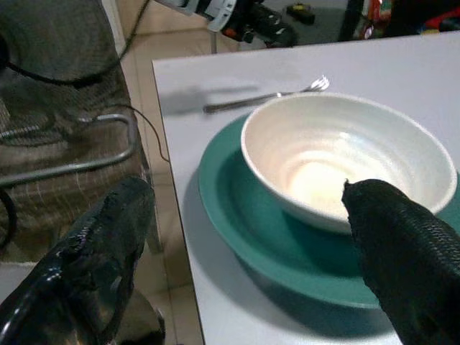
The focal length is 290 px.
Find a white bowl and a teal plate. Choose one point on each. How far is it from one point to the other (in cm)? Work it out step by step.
White bowl: at (307, 141), depth ≈ 28.3 cm
Teal plate: at (309, 260), depth ≈ 21.8 cm
Offset in the image plane ≈ 9.6 cm
Depth offset = 28.3 - 21.8 = 6.5 cm
Straight-line distance = √(offset in the image plane² + depth offset²) = √(9.6² + 6.5²) = 11.6 cm
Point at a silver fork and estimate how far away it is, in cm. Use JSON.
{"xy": [320, 84], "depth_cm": 41.9}
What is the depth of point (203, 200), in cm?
23.1
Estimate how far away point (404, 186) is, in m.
0.24
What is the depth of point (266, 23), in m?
0.33
